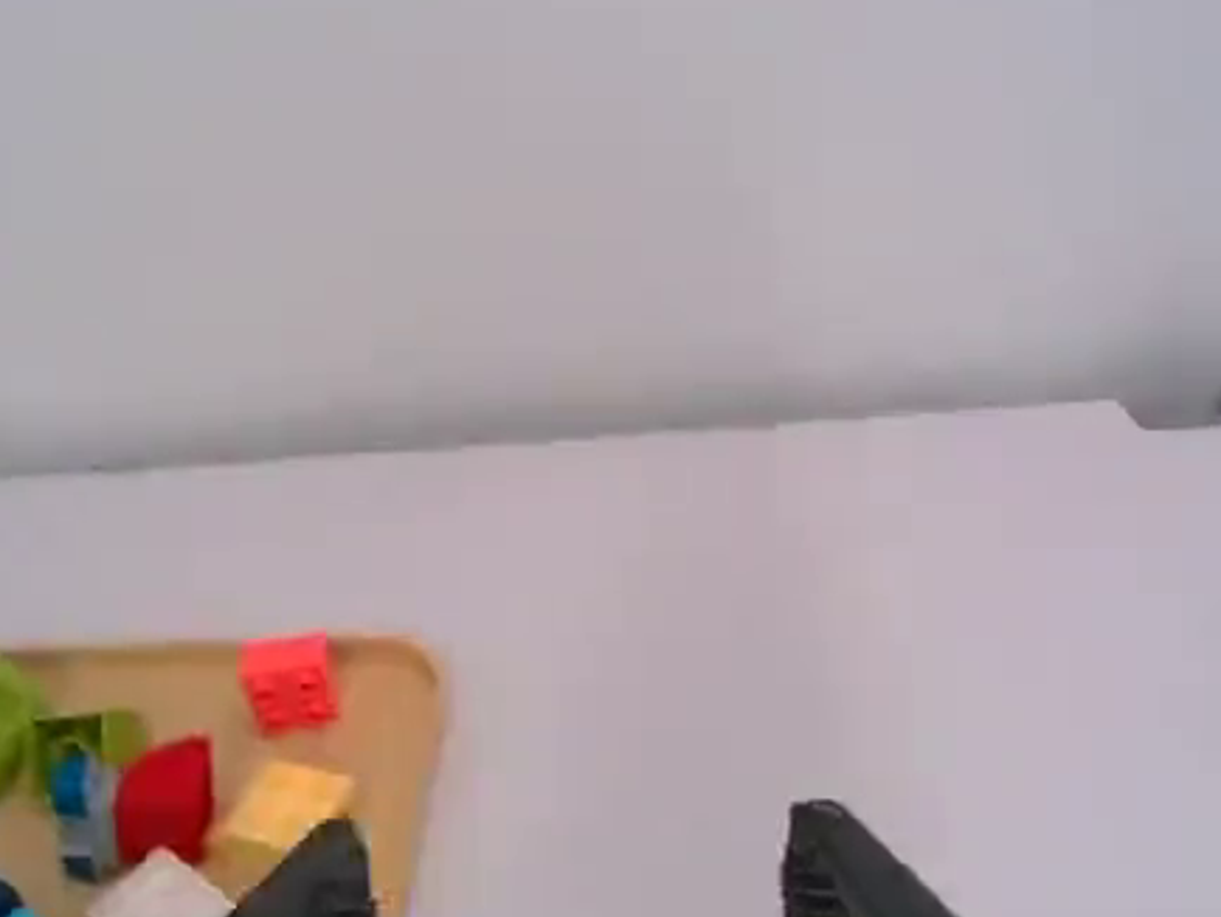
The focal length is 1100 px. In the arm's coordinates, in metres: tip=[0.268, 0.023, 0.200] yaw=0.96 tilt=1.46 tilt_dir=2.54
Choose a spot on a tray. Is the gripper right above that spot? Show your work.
Tray: pixel (386, 732)
Going straight down, the gripper lands: below the image
Gap right in the image ≈ -0.101 m
Gap up in the image ≈ 0.244 m
Image right, in the arm's axes = (cos(yaw), sin(yaw)) = (cos(0.96), sin(0.96)) = (0.574, 0.819)
Image up, in the arm's axes = (-sin(yaw), cos(yaw)) = (-0.819, 0.574)
Move = gap right × image right + gap up × image up = -0.101 × (0.574, 0.819) + 0.244 × (-0.819, 0.574) = (-0.258, 0.057) m
Goal = tip + move = (0.268, 0.023) + (-0.258, 0.057) = (0.010, 0.080) m
Distance to move = √((-0.258)² + 0.057²) = 0.264 m
Lined up (within 0.02 m)? 0.264 ≥ 0.02, so no
